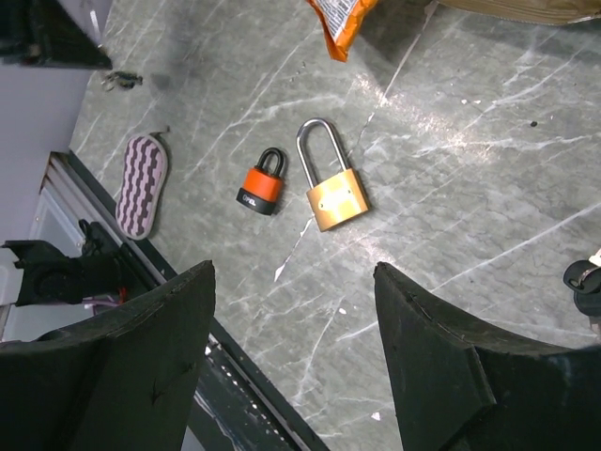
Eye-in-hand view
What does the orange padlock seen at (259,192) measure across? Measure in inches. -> ~1.6 in
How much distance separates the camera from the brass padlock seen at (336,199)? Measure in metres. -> ~0.363 m
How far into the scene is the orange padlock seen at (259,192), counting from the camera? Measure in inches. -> ~16.0 in
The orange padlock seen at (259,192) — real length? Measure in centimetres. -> ~7.3 cm
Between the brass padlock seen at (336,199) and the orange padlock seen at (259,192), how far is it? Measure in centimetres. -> ~9.3 cm
